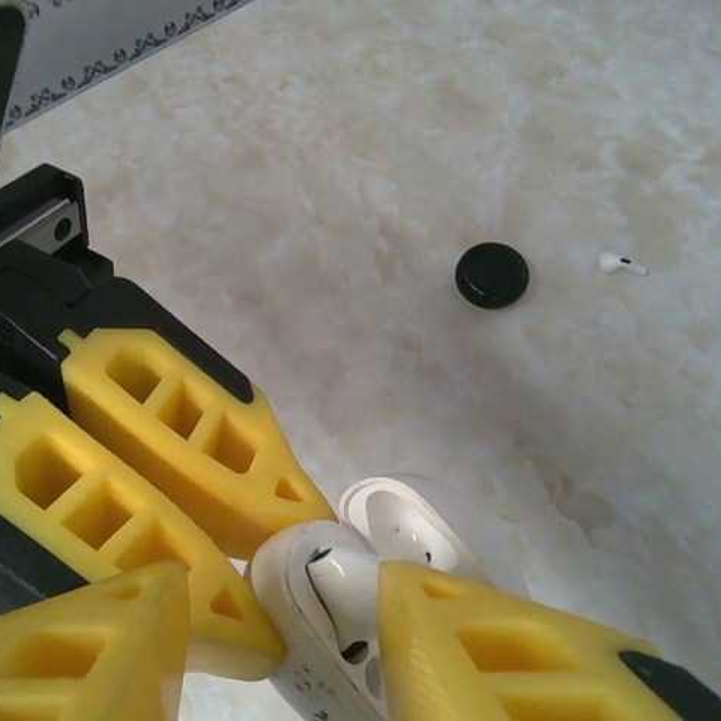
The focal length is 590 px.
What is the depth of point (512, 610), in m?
0.072
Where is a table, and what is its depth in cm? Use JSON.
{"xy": [400, 135], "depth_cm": 48.0}
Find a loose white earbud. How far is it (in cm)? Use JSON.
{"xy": [610, 262], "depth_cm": 41.2}
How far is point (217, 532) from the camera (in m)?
0.117
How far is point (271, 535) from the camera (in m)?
0.112
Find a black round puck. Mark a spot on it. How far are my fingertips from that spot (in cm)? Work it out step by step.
Where the fingertips would meet: at (283, 590), depth ≈ 9.3 cm
Black round puck: at (491, 277), depth ≈ 40.2 cm
Ahead = object depth - fingertip depth = 40.2 - 9.3 = 30.9 cm
Right of the fingertips ≈ 14.4 cm
Down from the fingertips ≈ -9.7 cm
Distance = √(ahead² + right² + down²) = √(30.9² + 14.4² + (-9.7)²) = 35.4 cm
